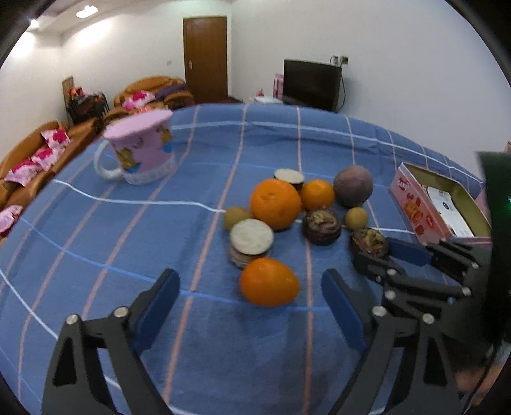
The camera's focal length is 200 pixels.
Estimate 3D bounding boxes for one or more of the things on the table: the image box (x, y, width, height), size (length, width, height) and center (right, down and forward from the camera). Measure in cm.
orange fruit: [240, 258, 60, 49], [3.6, 2.9, 3.0], [0.9, 5.5, 12.3] cm

